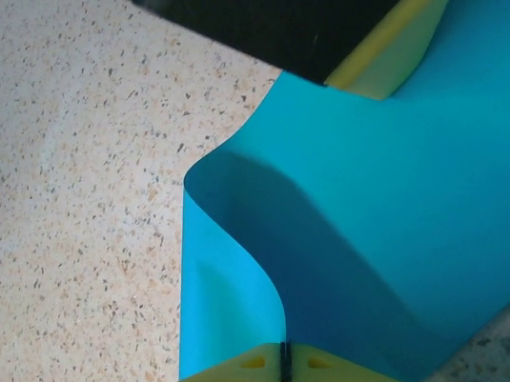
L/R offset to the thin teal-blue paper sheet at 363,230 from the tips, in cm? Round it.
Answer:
right: 2 centimeters
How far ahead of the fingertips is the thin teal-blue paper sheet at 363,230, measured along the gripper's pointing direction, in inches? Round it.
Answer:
1 inch
